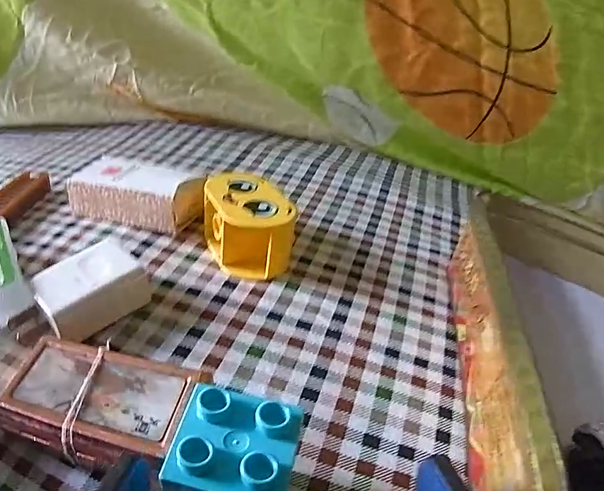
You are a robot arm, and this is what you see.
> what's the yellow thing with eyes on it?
it looks like a yellow plastic toy block with a cartoon face.
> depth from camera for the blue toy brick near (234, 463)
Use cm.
About 9.5 cm.
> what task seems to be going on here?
maybe picking up or sorting small objects
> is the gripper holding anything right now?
no, nothing that i can see
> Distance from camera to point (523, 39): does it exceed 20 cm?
Yes.
